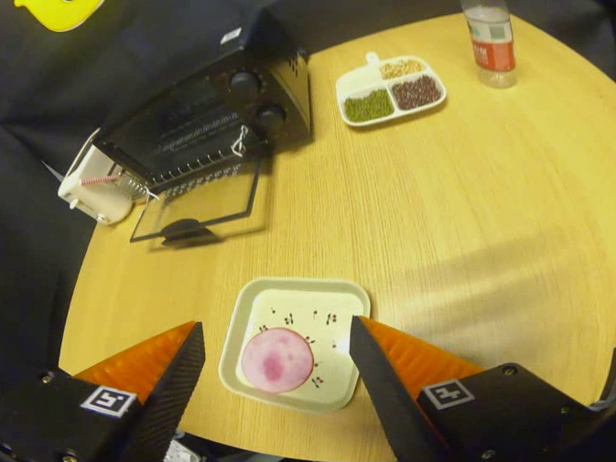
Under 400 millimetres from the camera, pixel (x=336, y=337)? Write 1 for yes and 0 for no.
1
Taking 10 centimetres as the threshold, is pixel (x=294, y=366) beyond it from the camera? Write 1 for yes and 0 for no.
1
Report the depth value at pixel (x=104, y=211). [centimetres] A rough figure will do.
52
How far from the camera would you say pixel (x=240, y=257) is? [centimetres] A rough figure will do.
36
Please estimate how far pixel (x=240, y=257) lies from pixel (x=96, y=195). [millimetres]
383
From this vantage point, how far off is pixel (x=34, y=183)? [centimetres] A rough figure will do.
74
